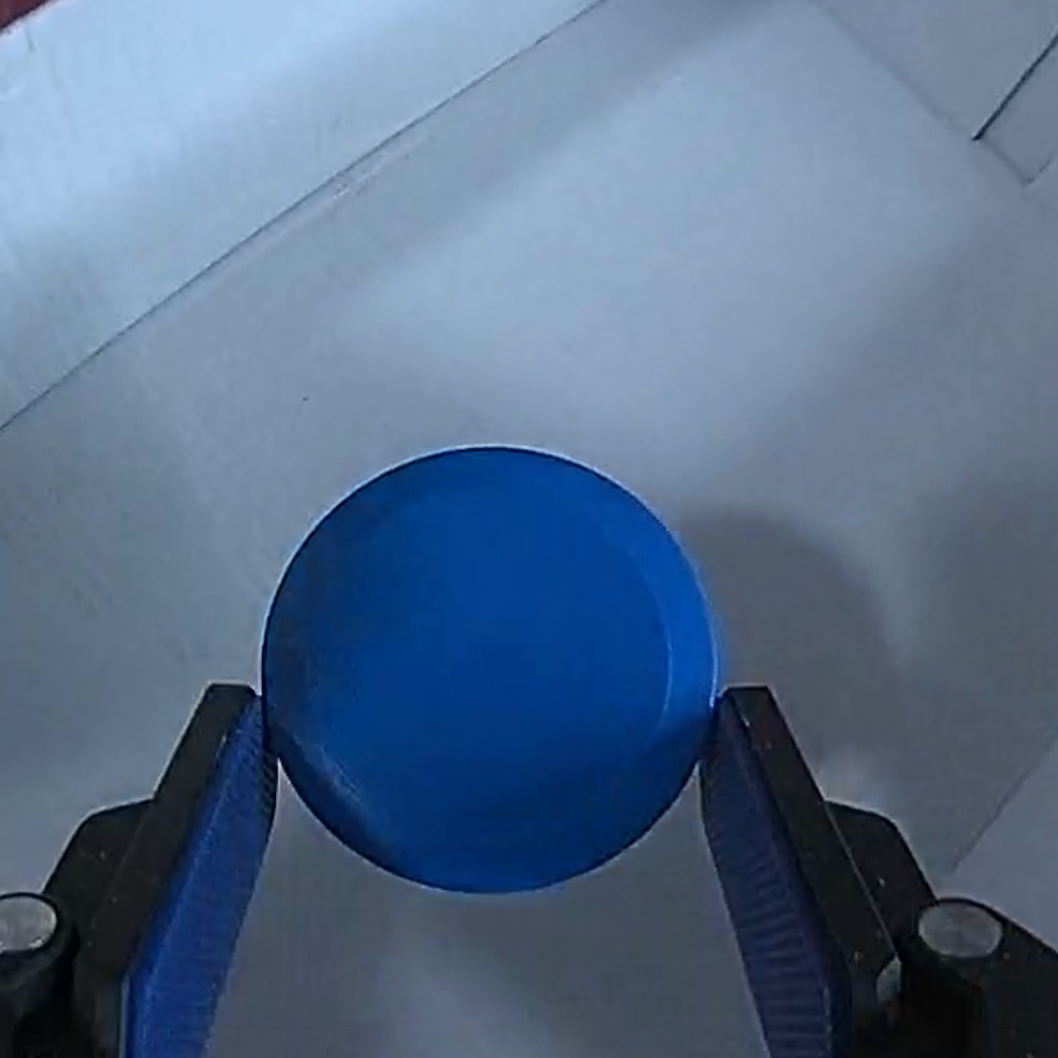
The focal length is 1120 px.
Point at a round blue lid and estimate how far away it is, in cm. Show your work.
Pixel: (493, 652)
Endpoints: (262, 669), (719, 669)
Span in pixels = 719 - 262 = 457 px
Physical span ~ 4.7 cm
Depth = focal length * physical span / span in pixels = 1120 * 4.7 / 457 = 11.5 cm
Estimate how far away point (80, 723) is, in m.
0.183
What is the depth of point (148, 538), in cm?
19.5
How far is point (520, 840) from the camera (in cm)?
10.7
